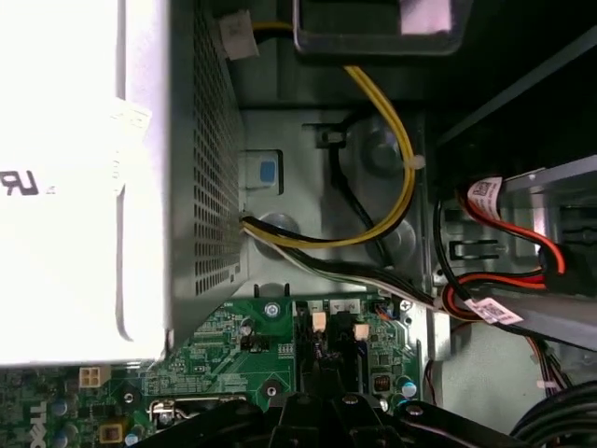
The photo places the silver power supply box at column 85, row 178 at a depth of 6.0 centimetres.
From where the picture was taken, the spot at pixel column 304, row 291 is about 21.0 centimetres away.
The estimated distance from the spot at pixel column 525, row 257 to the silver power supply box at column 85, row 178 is 23.1 centimetres.
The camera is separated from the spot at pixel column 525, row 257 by 21.6 centimetres.
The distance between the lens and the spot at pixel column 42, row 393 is 19.2 centimetres.
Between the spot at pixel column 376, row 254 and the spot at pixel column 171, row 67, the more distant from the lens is the spot at pixel column 376, row 254.
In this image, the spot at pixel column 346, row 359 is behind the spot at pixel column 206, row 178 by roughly 8.9 centimetres.
